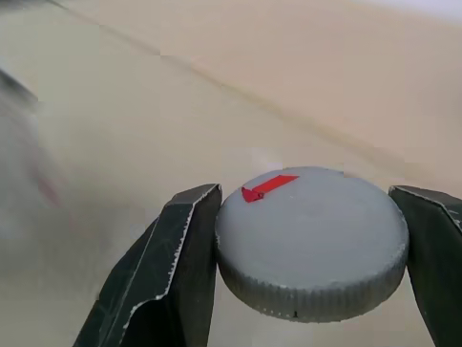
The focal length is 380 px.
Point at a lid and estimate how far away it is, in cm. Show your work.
Position in the image: (310, 240)
Edges: (217, 244), (408, 244)
Apparent size = 408 - 217 = 191 px
Physical size ~ 4.2 cm
Distance from the camera = focal length * physical size / apparent size = 380 * 4.2 / 191 = 8.4 cm
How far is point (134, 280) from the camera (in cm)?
6.1
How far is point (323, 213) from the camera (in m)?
0.09
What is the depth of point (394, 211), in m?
0.09
